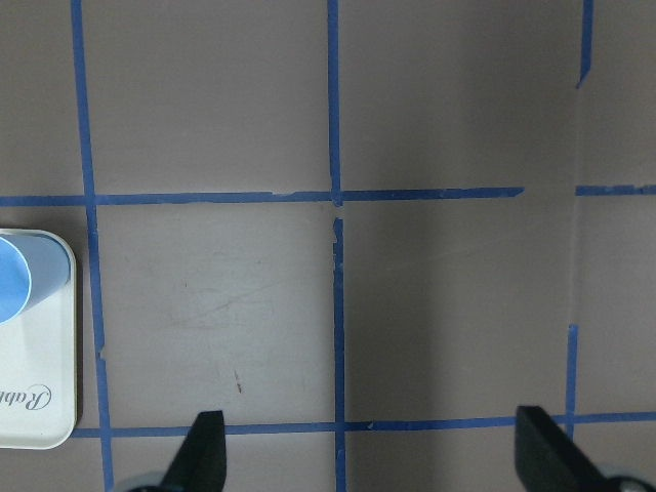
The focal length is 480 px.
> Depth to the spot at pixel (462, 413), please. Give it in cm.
49.4 centimetres
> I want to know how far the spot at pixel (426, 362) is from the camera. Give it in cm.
48.7 centimetres
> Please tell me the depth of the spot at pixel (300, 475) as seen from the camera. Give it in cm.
49.8 centimetres
